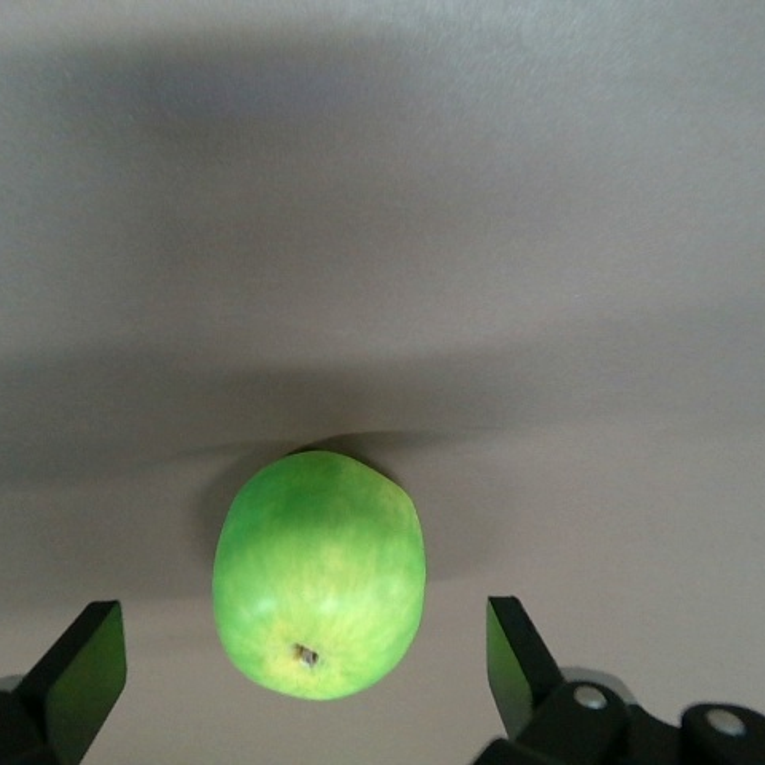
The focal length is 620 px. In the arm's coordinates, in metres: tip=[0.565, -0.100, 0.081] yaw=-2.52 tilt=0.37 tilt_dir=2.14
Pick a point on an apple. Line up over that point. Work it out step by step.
Apple: at (319, 593)
Going straight down, the gripper lands at: (314, 495)
Gap right in the image: about 0.002 m
Gap up in the image: about -0.019 m
Image right, in the arm's axes = (cos(yaw), sin(yaw)) = (cos(-2.52), sin(-2.52)) = (-0.813, -0.582)
Image up, in the arm's axes = (-sin(yaw), cos(yaw)) = (0.582, -0.813)
Move = gap right * image right + gap up * image up = 0.002 * (-0.813, -0.582) + (-0.019) * (0.582, -0.813) = (-0.013, 0.014) m
New position = tip + move = (0.565, -0.100) + (-0.013, 0.014) = (0.552, -0.086) m
Length of the move = sqrt((-0.013)^2 + 0.014^2) = 0.019 m
Lined up before the move (within 0.02 m)? 0.019 < 0.02, so yes
